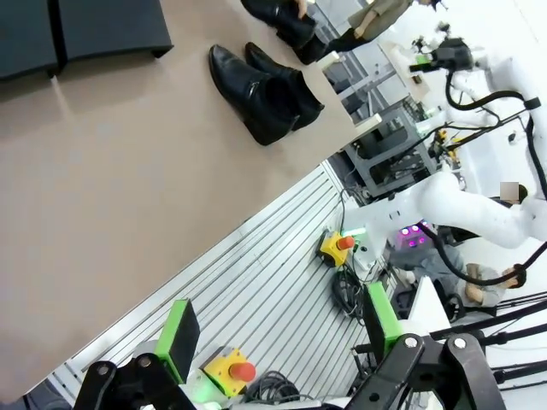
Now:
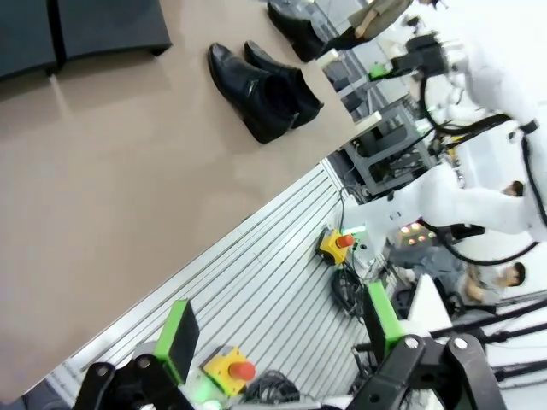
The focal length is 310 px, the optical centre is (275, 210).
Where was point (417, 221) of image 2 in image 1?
[418, 223]
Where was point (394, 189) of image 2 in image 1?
[395, 191]
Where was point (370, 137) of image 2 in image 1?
[371, 139]
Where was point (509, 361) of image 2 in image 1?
[509, 362]
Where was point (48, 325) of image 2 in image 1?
[49, 325]
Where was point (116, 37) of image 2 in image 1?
[118, 38]
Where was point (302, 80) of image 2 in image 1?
[302, 82]
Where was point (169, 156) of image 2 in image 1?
[170, 158]
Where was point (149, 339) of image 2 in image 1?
[149, 339]
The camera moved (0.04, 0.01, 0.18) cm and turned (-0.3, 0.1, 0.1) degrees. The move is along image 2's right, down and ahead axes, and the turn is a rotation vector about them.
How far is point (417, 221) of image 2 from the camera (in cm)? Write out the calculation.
Same point in image 1: (418, 223)
Lens distortion: too large to triangulate
Estimated depth: about 89.3 cm
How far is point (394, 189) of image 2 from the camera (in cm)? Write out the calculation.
Same point in image 1: (395, 191)
Lens distortion: too large to triangulate
Estimated depth: about 280.6 cm
